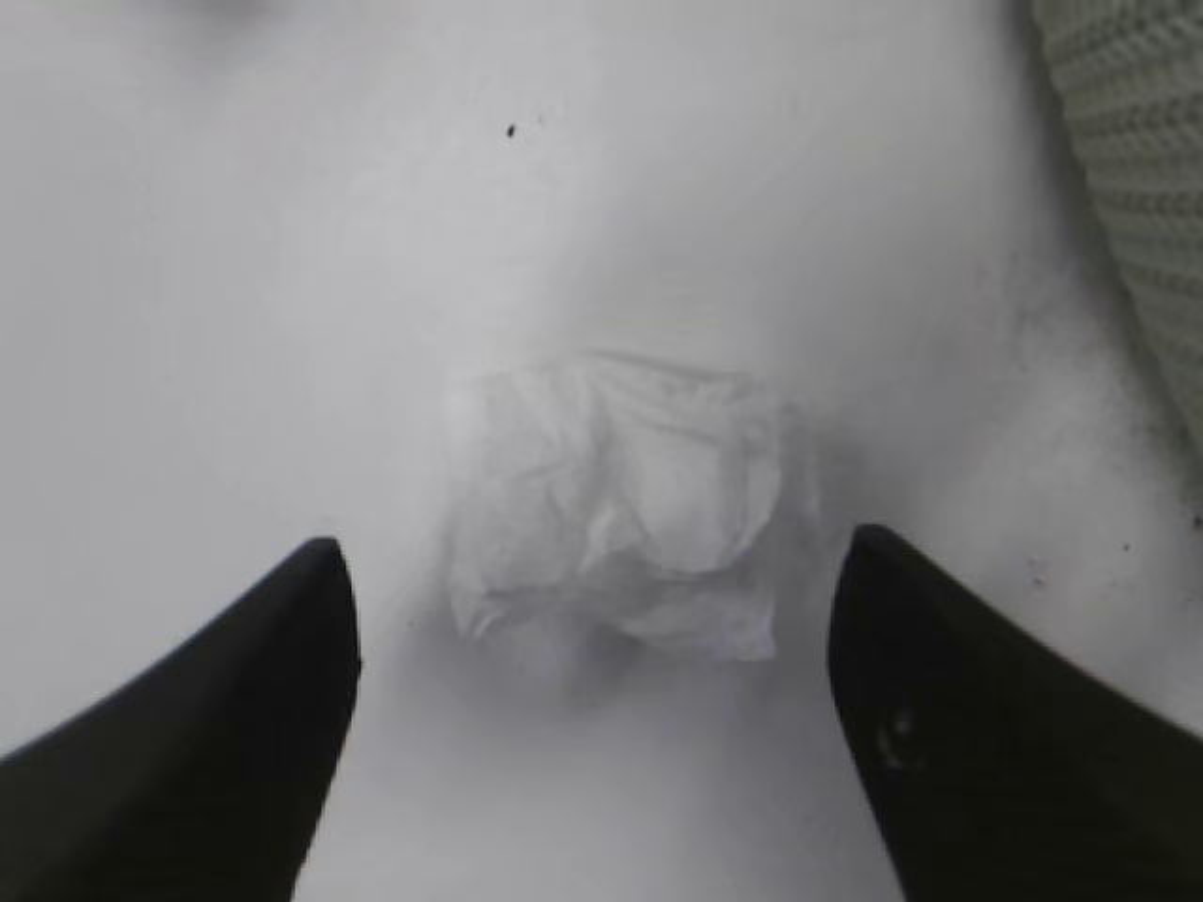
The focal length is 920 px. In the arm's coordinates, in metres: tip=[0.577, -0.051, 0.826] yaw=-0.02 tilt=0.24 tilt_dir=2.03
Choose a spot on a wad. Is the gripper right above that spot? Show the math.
Wad: at (619, 498)
Going straight down, the gripper lands at: (614, 531)
Offset right in the image: about 0.001 m
Offset up in the image: about 0.006 m
Image right, in the arm's axes = (cos(yaw), sin(yaw)) = (cos(-0.02), sin(-0.02)) = (1.000, -0.020)
Image up, in the arm's axes = (-sin(yaw), cos(yaw)) = (0.020, 1.000)
Move = offset right * image right + offset up * image up = 0.001 * (1.000, -0.020) + 0.006 * (0.020, 1.000) = (0.001, 0.006) m
New position = tip + move = (0.577, -0.051) + (0.001, 0.006) = (0.578, -0.045) m
Length of the move = sqrt(0.001^2 + 0.006^2) = 0.006 m
Lined up (within 0.02 m)? 0.006 < 0.02, so yes
